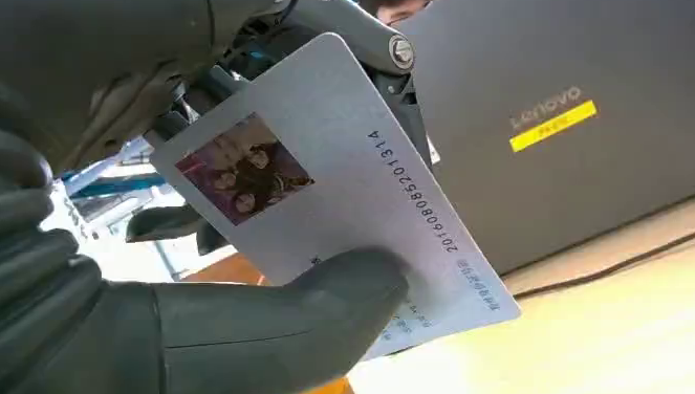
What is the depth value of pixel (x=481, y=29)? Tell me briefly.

About 347 millimeters.

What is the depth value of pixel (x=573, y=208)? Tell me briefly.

About 365 millimeters.

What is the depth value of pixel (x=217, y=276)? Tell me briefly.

About 333 millimeters.

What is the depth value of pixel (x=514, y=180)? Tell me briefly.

About 369 millimeters.

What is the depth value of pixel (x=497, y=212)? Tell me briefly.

About 380 millimeters.

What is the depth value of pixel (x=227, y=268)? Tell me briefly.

About 330 millimeters.

